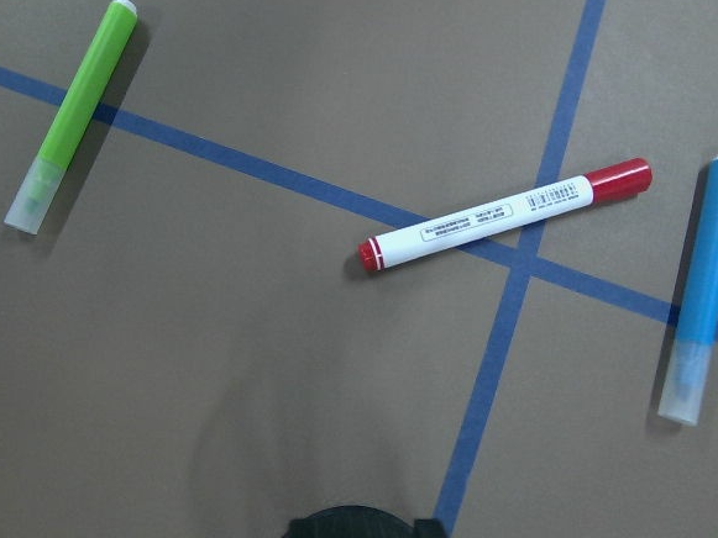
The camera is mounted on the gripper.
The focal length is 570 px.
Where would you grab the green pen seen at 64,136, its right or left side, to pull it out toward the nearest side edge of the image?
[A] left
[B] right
[A]

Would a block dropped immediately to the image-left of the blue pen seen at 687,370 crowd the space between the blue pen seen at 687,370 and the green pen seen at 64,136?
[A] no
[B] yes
[B]

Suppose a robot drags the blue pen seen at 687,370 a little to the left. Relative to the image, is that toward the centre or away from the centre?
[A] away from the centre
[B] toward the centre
[B]

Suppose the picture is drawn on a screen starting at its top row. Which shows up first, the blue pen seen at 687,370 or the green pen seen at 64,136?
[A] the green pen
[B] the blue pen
[A]

